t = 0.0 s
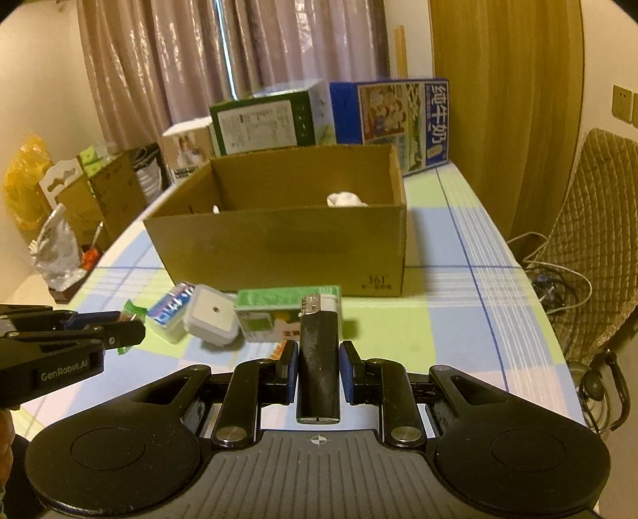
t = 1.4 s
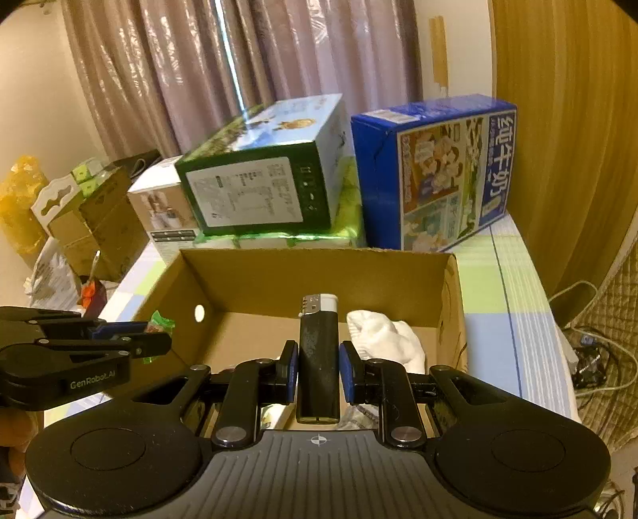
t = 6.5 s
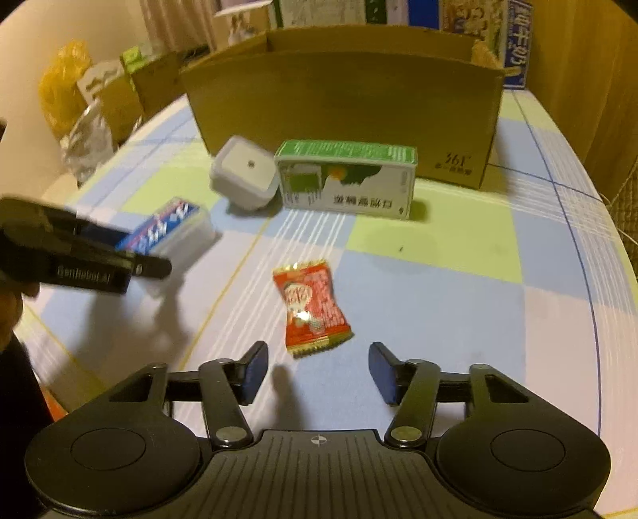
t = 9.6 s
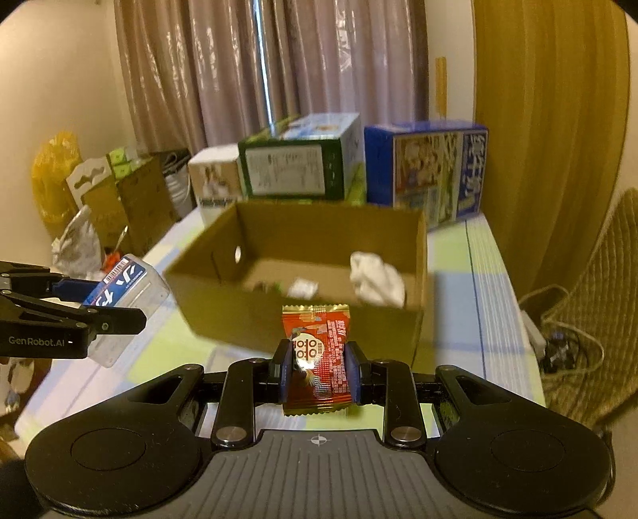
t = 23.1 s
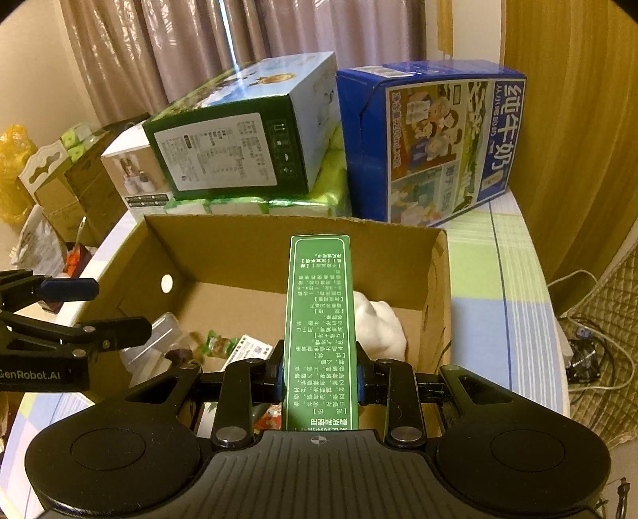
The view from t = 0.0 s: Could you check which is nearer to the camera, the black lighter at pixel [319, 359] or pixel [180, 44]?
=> black lighter at pixel [319, 359]
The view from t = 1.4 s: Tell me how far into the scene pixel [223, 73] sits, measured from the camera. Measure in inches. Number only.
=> 42.6
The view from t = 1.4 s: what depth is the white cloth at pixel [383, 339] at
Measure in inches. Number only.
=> 12.4
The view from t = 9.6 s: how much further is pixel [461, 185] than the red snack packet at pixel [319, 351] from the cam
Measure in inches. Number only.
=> 17.4
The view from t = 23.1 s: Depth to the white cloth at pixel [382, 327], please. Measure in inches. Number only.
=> 11.4
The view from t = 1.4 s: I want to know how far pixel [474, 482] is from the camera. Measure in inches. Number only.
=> 1.5
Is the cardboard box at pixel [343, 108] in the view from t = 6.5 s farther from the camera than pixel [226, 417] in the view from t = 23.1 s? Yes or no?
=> yes
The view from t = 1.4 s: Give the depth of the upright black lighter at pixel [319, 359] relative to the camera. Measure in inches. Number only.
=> 4.7
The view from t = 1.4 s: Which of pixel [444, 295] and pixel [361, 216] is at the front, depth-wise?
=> pixel [444, 295]
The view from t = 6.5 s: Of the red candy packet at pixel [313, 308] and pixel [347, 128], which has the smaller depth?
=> red candy packet at pixel [313, 308]
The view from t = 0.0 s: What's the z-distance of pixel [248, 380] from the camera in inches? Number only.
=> 3.2
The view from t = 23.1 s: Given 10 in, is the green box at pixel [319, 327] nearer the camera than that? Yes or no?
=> yes
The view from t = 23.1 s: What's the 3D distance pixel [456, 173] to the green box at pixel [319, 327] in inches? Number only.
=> 13.8
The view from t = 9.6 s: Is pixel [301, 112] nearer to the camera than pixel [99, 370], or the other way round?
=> pixel [99, 370]
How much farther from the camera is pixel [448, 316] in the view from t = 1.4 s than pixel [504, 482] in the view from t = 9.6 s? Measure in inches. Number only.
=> 8.8
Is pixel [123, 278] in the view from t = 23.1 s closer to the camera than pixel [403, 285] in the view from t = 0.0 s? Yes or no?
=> yes
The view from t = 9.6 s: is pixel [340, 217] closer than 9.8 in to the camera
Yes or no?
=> no
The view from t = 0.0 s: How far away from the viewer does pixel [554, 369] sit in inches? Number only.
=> 9.7
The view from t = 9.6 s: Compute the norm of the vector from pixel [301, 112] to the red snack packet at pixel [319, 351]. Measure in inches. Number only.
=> 61.4
